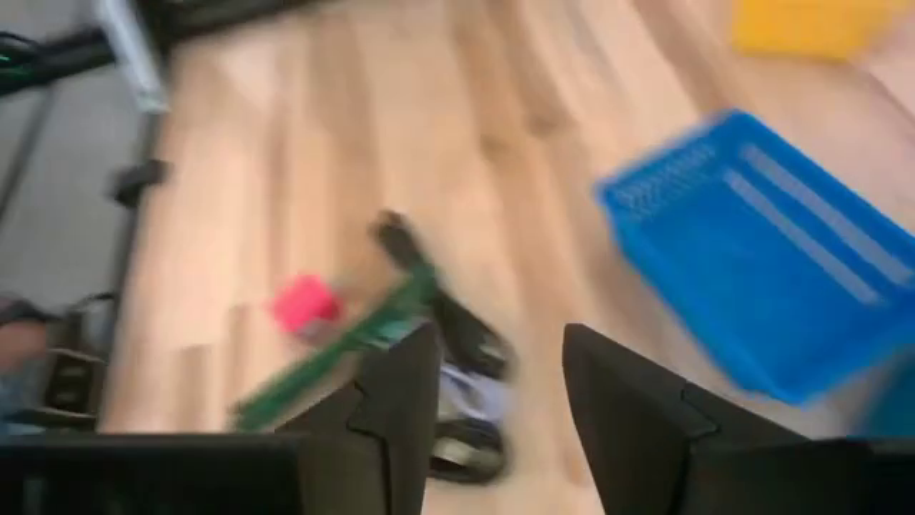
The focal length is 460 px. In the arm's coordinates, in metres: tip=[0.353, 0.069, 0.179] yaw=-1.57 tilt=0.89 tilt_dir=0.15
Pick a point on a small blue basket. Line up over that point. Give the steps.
Small blue basket: at (777, 262)
Going straight down, the gripper lands at: (535, 450)
Offset right in the picture ≈ 0.165 m
Offset up in the picture ≈ 0.110 m
Picture right, in the arm's axes = (cos(yaw), sin(yaw)) = (cos(-1.57), sin(-1.57)) = (0.001, -1.000)
Picture up, in the arm's axes = (-sin(yaw), cos(yaw)) = (1.000, 0.001)
Move = offset right · picture right + offset up · picture up = 0.165 · (0.001, -1.000) + 0.110 · (1.000, 0.001) = (0.110, -0.165) m
Target = tip + move = (0.353, 0.069) + (0.110, -0.165) = (0.463, -0.096) m
Length of the move = √(0.110² + (-0.165)²) = 0.198 m
Already lined up (within 0.02 m)? 0.198 ≥ 0.02, so no
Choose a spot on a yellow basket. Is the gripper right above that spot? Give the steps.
Yellow basket: at (808, 27)
Going straight down, the gripper lands at: (535, 450)
Offset right in the picture ≈ 0.231 m
Offset up in the picture ≈ 0.292 m
Picture right, in the arm's axes = (cos(yaw), sin(yaw)) = (cos(-1.57), sin(-1.57)) = (0.001, -1.000)
Picture up, in the arm's axes = (-sin(yaw), cos(yaw)) = (1.000, 0.001)
Move = offset right · picture right + offset up · picture up = 0.231 · (0.001, -1.000) + 0.292 · (1.000, 0.001) = (0.292, -0.231) m
Target = tip + move = (0.353, 0.069) + (0.292, -0.231) = (0.645, -0.162) m
Length of the move = √(0.292² + (-0.231)²) = 0.372 m
Lined up (within 0.02 m)? 0.372 ≥ 0.02, so no
